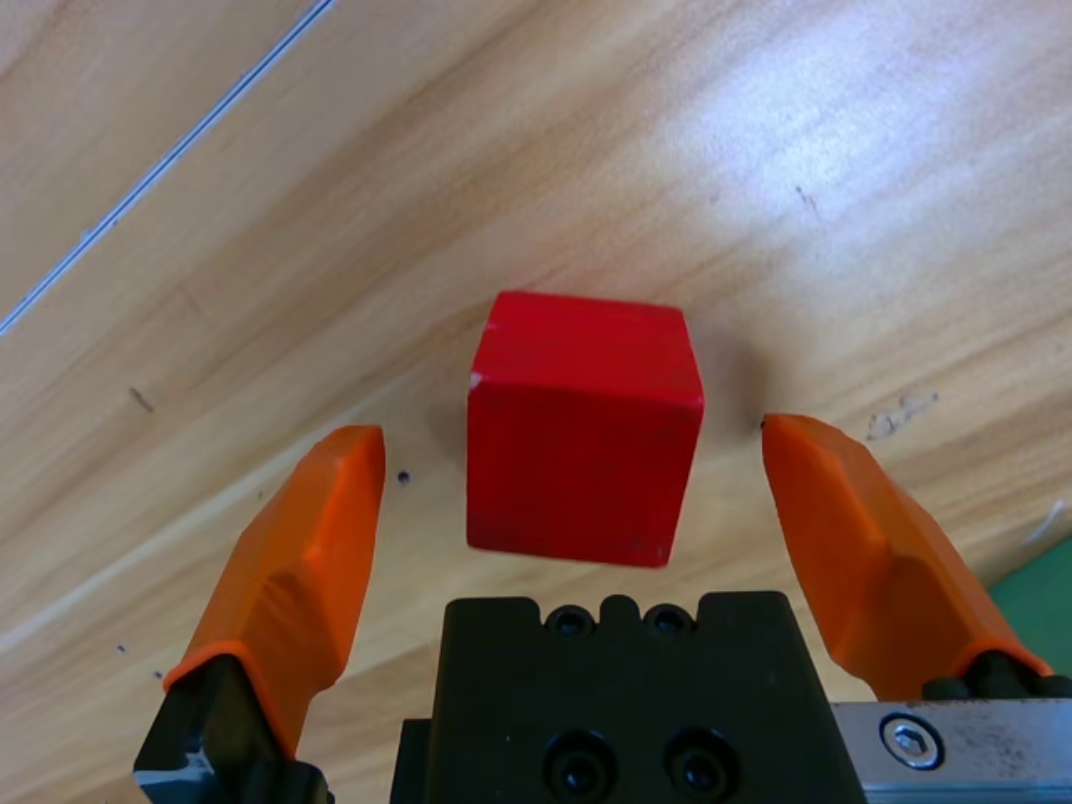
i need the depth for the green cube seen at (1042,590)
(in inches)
6.5 inches
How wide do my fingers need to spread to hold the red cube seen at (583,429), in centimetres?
3.9 centimetres
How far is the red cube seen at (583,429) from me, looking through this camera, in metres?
0.114 metres
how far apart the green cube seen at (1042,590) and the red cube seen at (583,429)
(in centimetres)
13.7 centimetres
